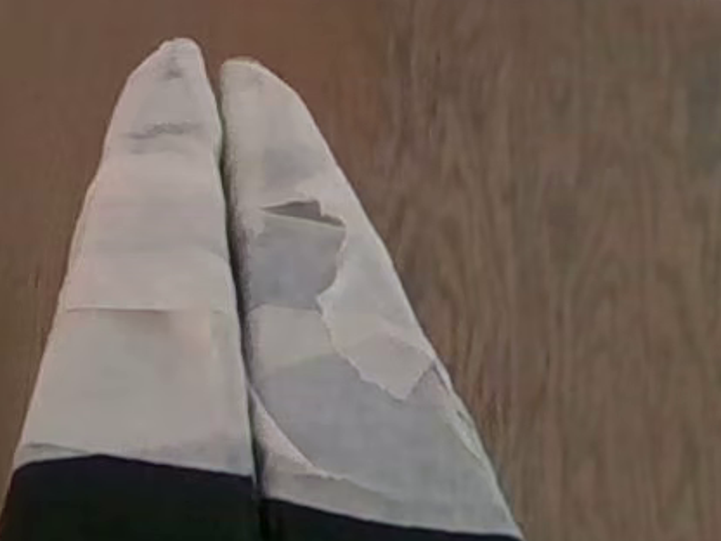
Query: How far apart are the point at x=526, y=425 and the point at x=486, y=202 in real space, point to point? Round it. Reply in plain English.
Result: The actual distance between the point at x=526, y=425 and the point at x=486, y=202 is close to 0.13 m.
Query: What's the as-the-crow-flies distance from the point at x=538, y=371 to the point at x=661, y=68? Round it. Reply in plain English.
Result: The estimated distance from the point at x=661, y=68 to the point at x=538, y=371 is 0.20 m.
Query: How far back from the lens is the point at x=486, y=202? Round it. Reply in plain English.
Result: The point at x=486, y=202 lies at roughly 0.69 m from the camera.
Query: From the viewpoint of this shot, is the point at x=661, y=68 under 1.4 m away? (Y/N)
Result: Y.
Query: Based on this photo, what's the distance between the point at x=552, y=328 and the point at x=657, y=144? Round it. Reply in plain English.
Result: distance from the point at x=552, y=328 to the point at x=657, y=144 is roughly 0.13 m
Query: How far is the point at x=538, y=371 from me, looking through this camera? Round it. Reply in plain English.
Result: The point at x=538, y=371 has a depth from the camera of 0.69 m.
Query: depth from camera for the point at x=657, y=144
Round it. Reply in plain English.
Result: From where the picture was taken, the point at x=657, y=144 is about 0.71 m away.
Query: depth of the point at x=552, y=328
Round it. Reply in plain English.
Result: The depth at the point at x=552, y=328 is 0.69 m.
